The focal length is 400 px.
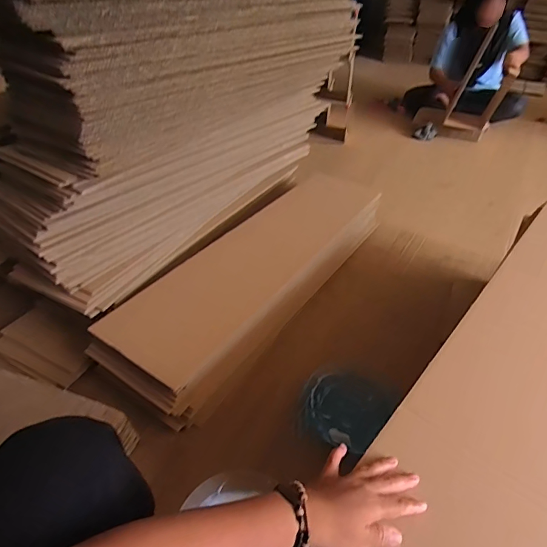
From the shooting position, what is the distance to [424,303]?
114.1 cm

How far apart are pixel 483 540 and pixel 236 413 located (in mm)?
511

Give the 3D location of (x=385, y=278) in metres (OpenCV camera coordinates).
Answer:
(0.339, 0.014, 1.220)

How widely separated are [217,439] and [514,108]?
211.5 centimetres

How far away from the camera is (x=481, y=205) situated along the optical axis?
65.45 inches

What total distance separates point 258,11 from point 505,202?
127.5cm

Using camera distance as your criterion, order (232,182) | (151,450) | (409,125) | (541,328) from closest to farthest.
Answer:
1. (541,328)
2. (151,450)
3. (232,182)
4. (409,125)

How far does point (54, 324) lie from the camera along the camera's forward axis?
980mm

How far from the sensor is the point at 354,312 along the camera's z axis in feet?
3.60

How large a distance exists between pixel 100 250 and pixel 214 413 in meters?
0.45

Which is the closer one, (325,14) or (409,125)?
(325,14)

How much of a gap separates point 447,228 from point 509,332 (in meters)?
0.92

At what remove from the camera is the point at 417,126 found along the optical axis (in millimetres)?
2095

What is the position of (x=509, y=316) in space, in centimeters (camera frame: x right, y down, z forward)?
(39.8, 7.3, 67.9)

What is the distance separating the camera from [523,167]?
1837 millimetres

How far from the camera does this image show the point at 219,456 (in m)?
0.81

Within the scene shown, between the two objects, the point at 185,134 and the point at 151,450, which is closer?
the point at 151,450

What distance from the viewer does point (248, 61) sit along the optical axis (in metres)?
0.98

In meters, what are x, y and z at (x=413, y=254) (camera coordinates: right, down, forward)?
(0.461, -0.063, 1.322)

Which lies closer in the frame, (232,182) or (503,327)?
(503,327)

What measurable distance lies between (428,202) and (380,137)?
0.52 meters

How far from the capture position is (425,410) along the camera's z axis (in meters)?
0.56

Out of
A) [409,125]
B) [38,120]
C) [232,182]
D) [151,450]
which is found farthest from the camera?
[409,125]
